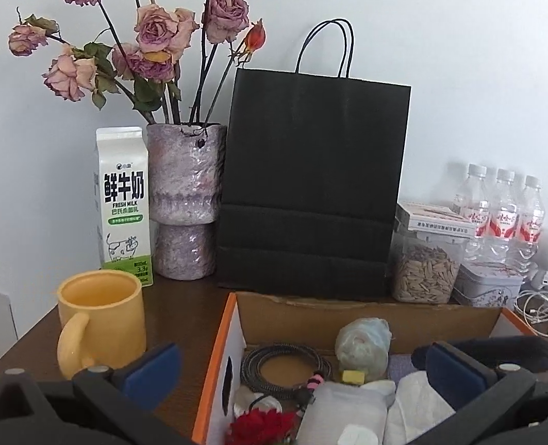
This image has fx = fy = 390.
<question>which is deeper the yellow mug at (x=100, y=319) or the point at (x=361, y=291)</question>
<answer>point at (x=361, y=291)</answer>
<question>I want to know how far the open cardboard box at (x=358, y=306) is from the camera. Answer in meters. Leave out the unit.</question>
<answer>0.394</answer>
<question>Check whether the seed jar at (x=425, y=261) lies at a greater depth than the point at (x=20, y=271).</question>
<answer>no</answer>
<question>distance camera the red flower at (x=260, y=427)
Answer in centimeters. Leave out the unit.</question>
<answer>23.8</answer>
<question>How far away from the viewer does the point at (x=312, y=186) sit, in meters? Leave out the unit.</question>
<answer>0.540</answer>
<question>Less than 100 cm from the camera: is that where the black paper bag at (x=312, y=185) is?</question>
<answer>yes</answer>
